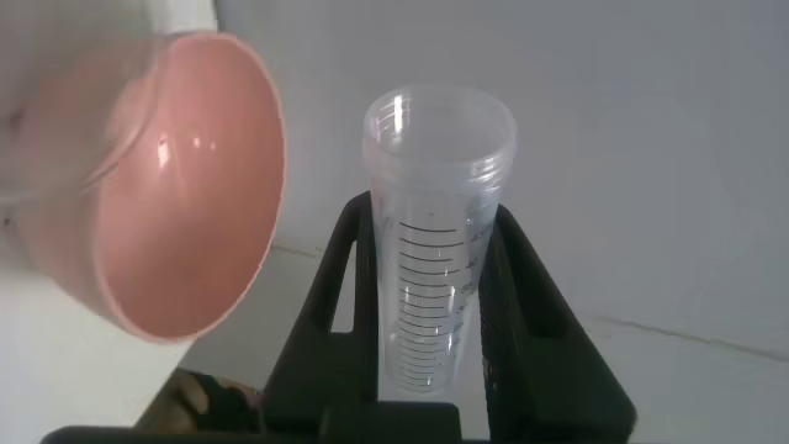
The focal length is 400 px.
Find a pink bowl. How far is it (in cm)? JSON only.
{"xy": [149, 244], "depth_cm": 22.7}
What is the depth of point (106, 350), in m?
0.244
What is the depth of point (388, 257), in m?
0.114
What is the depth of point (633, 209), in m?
0.312
